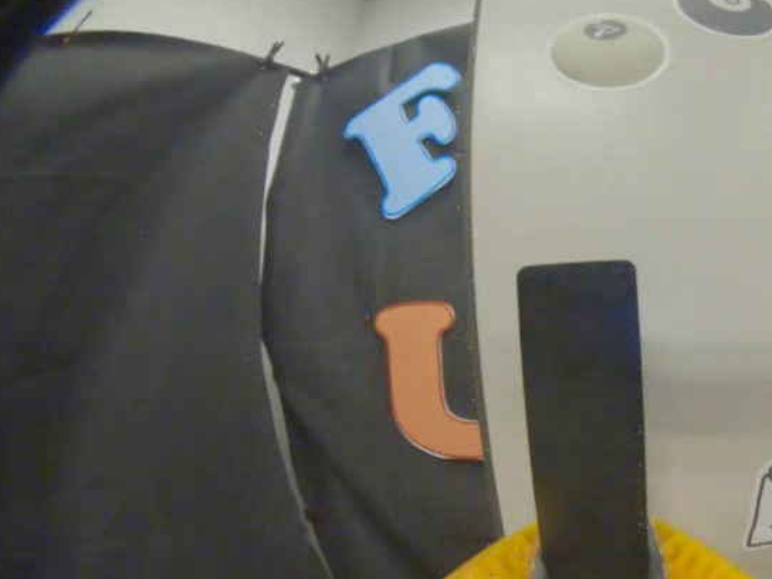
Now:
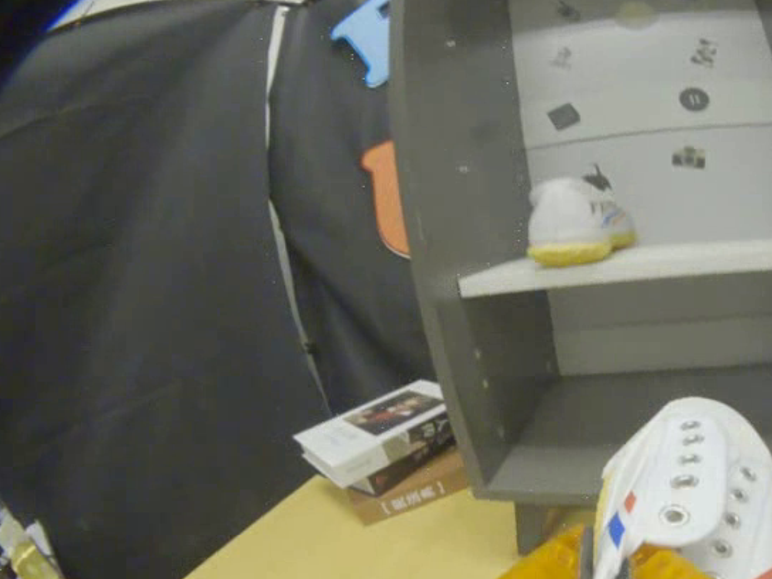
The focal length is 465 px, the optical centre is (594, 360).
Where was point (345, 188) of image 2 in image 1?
[353, 351]
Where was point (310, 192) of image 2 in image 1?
[306, 344]
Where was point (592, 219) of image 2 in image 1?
hidden
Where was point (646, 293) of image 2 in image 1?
hidden
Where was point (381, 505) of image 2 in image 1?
out of view
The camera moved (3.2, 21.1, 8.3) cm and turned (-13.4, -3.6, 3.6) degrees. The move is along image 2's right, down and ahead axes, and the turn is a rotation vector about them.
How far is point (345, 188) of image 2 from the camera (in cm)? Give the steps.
In image 1: (353, 351)
Lens distortion: too large to triangulate
Depth by eye ≈ 83.4 cm
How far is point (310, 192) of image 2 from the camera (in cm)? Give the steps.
In image 1: (306, 344)
Lens distortion: too large to triangulate
Depth by eye ≈ 82.6 cm
